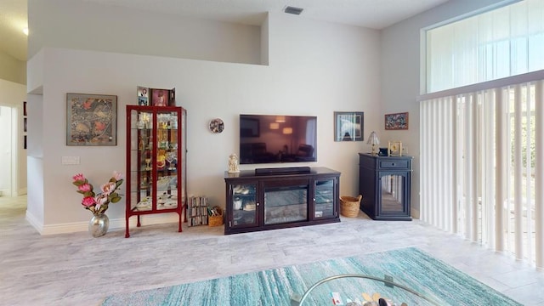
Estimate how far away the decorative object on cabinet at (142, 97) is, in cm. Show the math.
Edges: (142, 86), (143, 105)
Physical size ≈ 27.5 cm
Size in pixels = sqrt((143 - 142)^2 + (105 - 86)^2) = 19 px
Focal length ≈ 240 px
Distance = focal length * physical size / size in pixels = 240 * 27.5 / 19 = 347.4 cm
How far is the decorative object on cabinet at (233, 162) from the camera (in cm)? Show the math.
Edges: (233, 153), (233, 173)
Physical size ≈ 31.8 cm
Size in pixels = 173 - 153 = 20 px
Distance = focal length * physical size / size in pixels = 240 * 31.8 / 20 = 381.6 cm
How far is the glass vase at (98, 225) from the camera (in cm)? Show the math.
Edges: (98, 214), (98, 237)
Physical size ≈ 31.2 cm
Size in pixels = 237 - 214 = 23 px
Distance = focal length * physical size / size in pixels = 240 * 31.2 / 23 = 325.6 cm
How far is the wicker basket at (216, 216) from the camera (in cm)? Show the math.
Edges: (215, 206), (215, 226)
Physical size ≈ 31.5 cm
Size in pixels = 226 - 206 = 20 px
Distance = focal length * physical size / size in pixels = 240 * 31.5 / 20 = 378.0 cm
